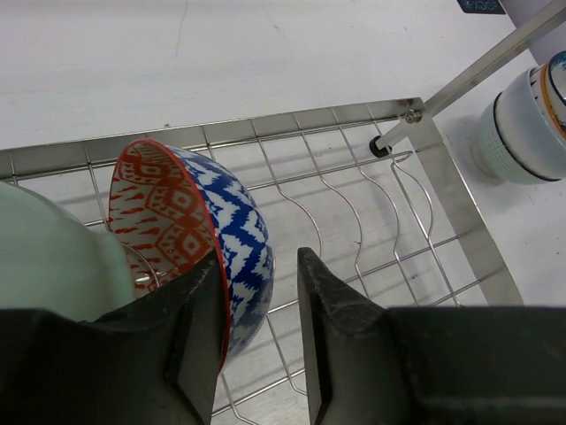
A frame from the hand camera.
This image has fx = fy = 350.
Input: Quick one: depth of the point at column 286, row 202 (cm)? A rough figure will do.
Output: Approx. 30 cm
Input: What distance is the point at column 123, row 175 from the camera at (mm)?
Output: Approx. 181 mm
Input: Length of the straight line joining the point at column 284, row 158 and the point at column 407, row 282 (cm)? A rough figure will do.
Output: Approx. 16 cm
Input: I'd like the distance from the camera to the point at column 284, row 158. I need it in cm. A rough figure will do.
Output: Approx. 32 cm
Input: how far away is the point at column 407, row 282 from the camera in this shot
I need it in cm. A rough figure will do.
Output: Approx. 31 cm
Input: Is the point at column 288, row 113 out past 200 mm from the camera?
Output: Yes
